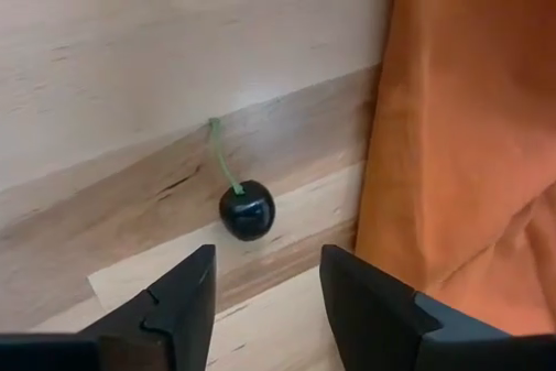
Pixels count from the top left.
Distance between the thin green stem at (214, 121) and the dark cherry at (248, 209) please
Answer in centimetres. Round it. Return JSON. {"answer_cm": 4}
The dark cherry: how wide (centimetres)? Round it. Return JSON. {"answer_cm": 2}
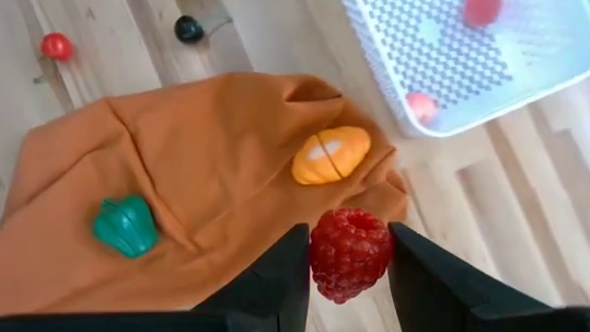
Distance between the red cherry at (57, 48) and the raspberry at (351, 245) please
Answer in centimetres. Round it. Return JSON. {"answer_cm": 37}
The raspberry at (351, 245): how wide (centimetres)? Round it. Return JSON. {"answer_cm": 2}
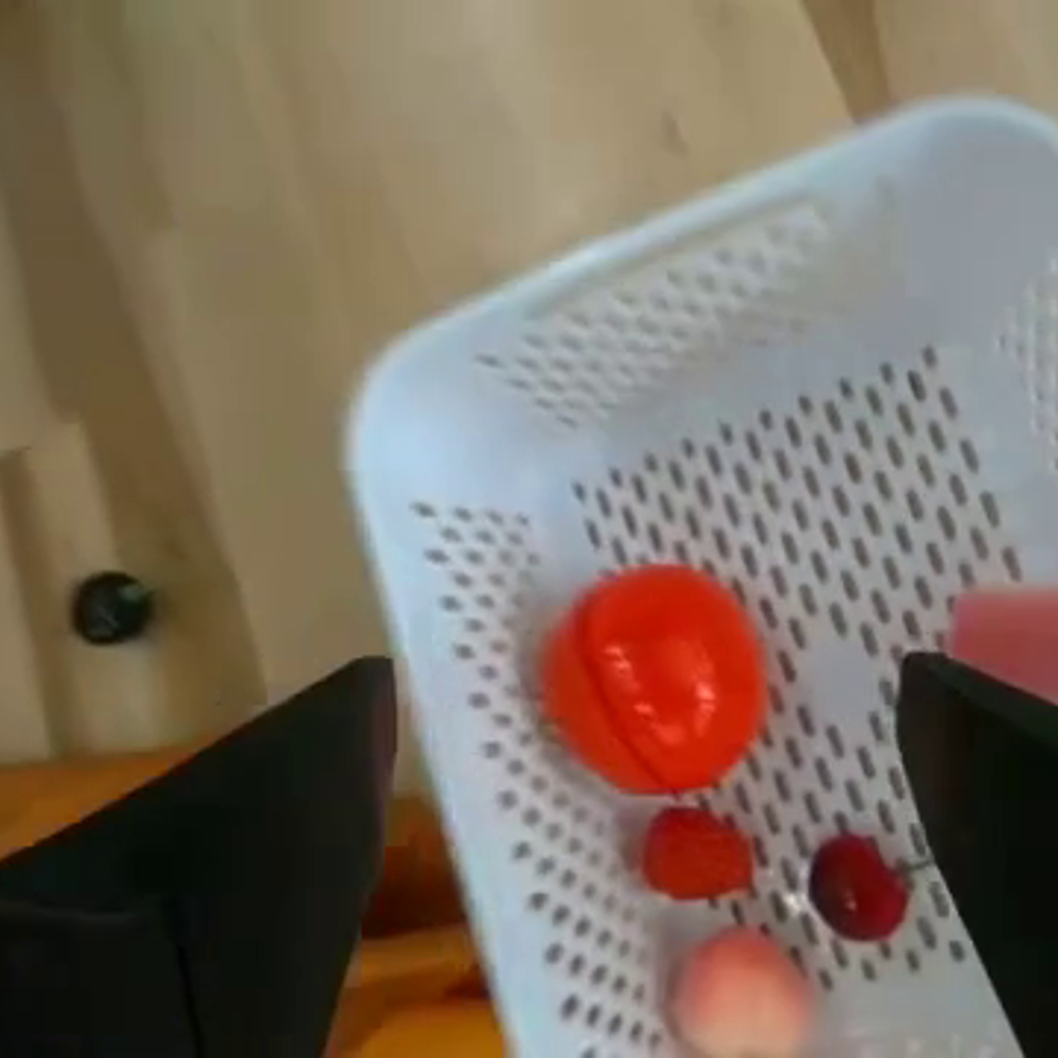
Distance between the orange oval toy fruit at (656, 656) and the small white perforated plastic tub at (839, 392) please
Answer in centimetres. Round it. Return JSON. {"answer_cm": 9}
The orange oval toy fruit at (656, 656): how wide (centimetres)? Round it. Return JSON. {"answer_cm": 5}
